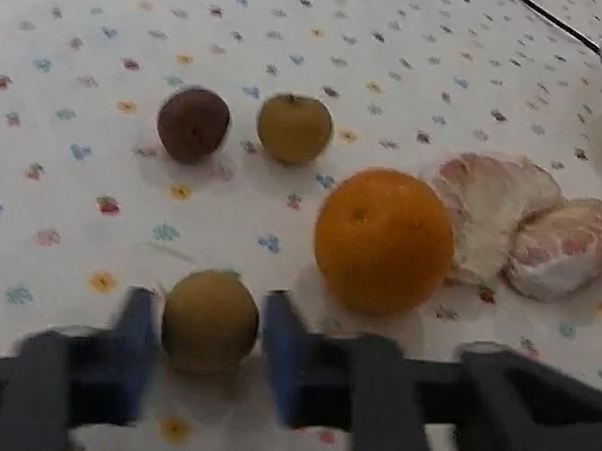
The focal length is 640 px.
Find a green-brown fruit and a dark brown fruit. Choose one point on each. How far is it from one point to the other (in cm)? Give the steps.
Green-brown fruit: at (294, 127), depth ≈ 22.8 cm
Dark brown fruit: at (191, 124), depth ≈ 22.0 cm
Offset across the image ≈ 3.6 cm
Depth offset = 22.8 - 22.0 = 0.8 cm
Straight-line distance = √(offset across the image² + depth offset²) = √(3.6² + 0.8²) = 3.7 cm
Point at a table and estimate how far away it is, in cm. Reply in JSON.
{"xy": [14, 28], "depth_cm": 28.4}
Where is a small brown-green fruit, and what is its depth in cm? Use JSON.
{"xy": [209, 322], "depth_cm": 14.5}
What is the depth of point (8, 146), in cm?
21.9
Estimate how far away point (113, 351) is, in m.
0.10
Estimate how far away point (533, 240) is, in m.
0.21
